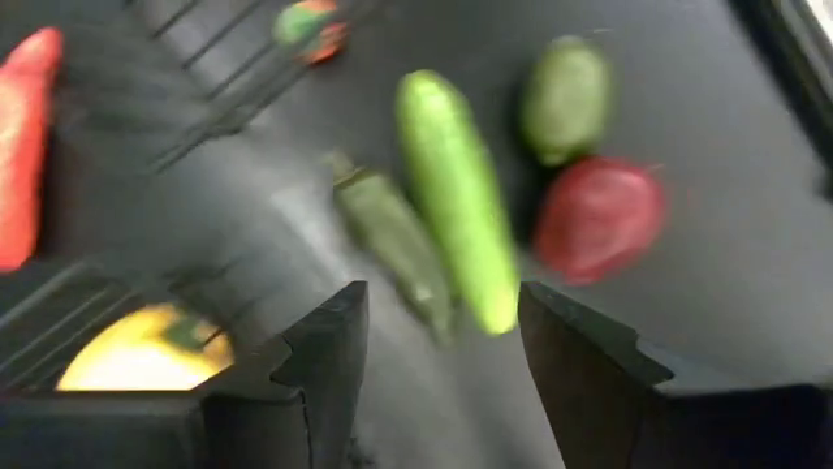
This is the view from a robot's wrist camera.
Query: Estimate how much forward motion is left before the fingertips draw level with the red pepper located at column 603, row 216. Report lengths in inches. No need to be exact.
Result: 5
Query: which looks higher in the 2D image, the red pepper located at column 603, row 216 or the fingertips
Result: the red pepper located at column 603, row 216
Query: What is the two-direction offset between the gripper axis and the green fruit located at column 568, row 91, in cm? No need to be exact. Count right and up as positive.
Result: +8, +4
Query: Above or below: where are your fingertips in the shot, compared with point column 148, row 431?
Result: above
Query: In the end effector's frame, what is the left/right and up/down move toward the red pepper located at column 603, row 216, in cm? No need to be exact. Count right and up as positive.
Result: +10, -2
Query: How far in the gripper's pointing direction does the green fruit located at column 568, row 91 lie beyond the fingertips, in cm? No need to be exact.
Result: 17
